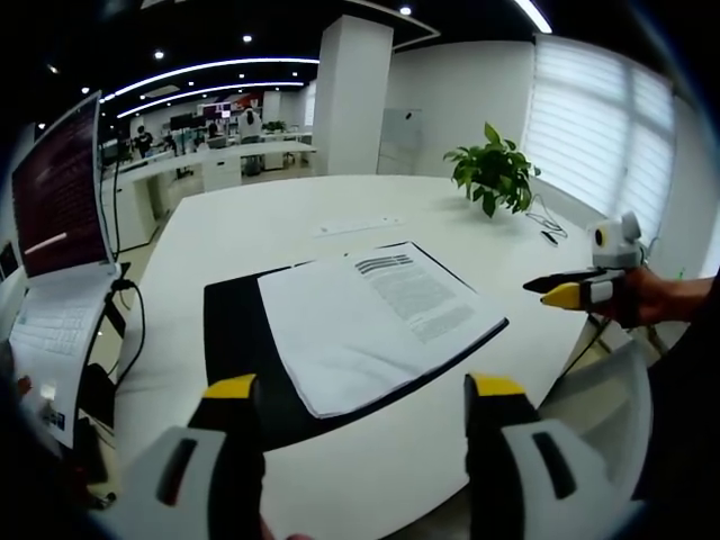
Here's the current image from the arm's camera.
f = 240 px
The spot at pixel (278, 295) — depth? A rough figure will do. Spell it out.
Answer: Thirty-nine centimetres
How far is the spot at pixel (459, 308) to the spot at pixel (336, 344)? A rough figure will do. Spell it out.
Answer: Twenty-two centimetres
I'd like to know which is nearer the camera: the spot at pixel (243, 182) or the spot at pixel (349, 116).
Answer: The spot at pixel (349, 116)
